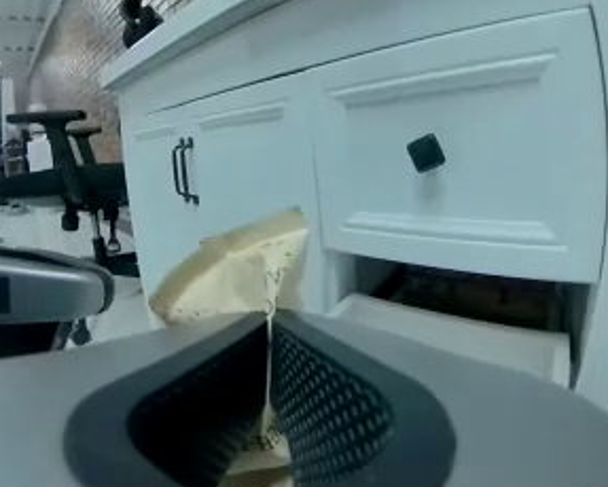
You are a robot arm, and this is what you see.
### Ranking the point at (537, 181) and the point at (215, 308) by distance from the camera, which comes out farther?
the point at (537, 181)

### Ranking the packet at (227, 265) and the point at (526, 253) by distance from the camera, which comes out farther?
the point at (526, 253)

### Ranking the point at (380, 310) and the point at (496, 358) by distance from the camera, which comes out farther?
the point at (380, 310)

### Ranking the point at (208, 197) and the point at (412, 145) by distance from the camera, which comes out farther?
the point at (208, 197)

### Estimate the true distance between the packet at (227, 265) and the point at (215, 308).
roughly 0.017 m

